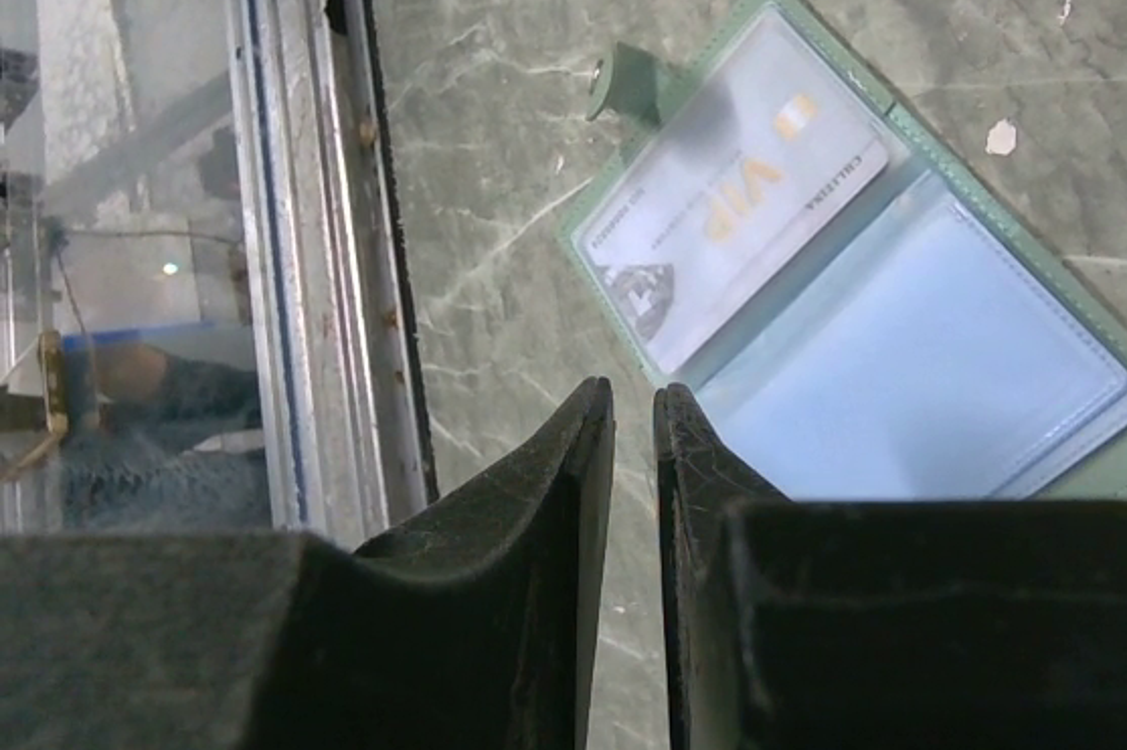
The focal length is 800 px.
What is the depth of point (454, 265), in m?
0.300
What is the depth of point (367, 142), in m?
0.350
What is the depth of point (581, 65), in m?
0.263
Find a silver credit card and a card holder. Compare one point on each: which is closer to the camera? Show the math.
Silver credit card: at (775, 144), depth ≈ 20.8 cm
Card holder: at (923, 372), depth ≈ 18.3 cm
Comparison: 18.3 < 20.8
Closer to the camera: card holder
